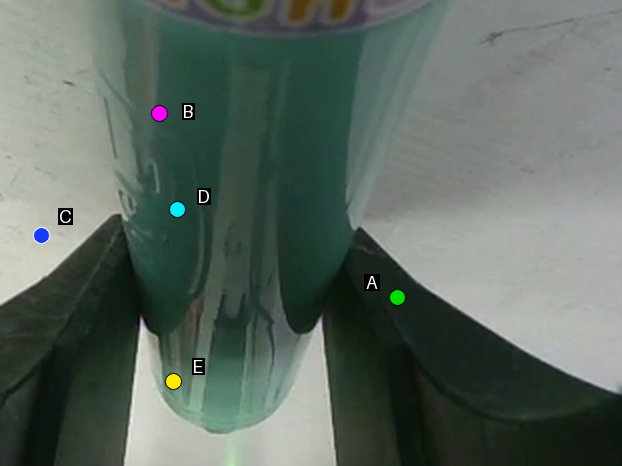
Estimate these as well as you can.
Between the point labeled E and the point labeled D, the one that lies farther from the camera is the point labeled E.
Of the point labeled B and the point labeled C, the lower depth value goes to the point labeled B.
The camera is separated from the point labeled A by 0.10 metres.
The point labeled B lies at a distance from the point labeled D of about 0.02 metres.
